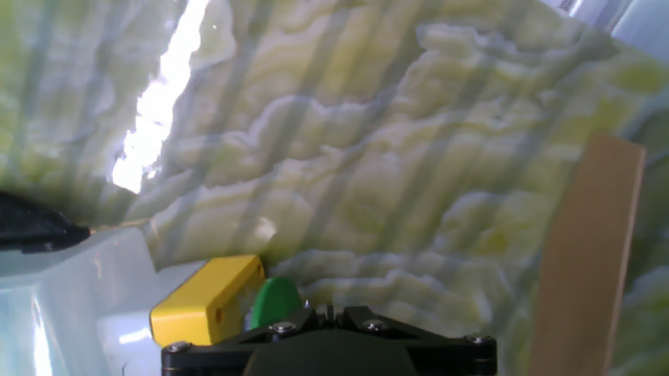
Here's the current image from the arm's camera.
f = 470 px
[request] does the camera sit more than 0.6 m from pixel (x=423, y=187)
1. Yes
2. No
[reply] 2.
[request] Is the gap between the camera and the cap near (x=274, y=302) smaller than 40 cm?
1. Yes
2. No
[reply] 1.
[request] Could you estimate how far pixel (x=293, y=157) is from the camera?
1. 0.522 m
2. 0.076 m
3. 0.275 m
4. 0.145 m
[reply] 3.
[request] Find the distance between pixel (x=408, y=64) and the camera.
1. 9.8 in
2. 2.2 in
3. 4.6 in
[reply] 1.
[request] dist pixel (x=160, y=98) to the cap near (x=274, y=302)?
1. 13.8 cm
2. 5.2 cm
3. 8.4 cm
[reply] 1.
